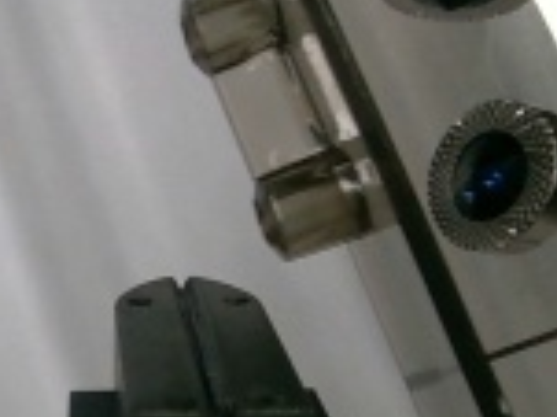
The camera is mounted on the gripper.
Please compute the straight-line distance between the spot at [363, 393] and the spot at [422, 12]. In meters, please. Approx. 0.085 m
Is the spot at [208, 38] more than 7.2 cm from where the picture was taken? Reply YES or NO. YES
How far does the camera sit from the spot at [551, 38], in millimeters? Approx. 198 mm
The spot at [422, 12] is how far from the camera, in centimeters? Approx. 11.5 cm
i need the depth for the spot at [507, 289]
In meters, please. Approx. 0.180 m
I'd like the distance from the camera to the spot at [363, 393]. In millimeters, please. Approx. 171 mm
